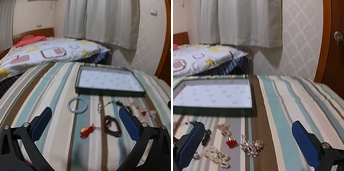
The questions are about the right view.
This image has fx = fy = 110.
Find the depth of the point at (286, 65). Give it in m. 0.956
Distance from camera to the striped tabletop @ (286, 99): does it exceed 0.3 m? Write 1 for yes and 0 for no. 1
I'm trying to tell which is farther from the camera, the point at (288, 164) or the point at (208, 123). point at (208, 123)
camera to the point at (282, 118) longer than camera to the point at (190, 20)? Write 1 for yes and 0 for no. 0
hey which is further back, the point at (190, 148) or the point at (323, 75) point at (323, 75)
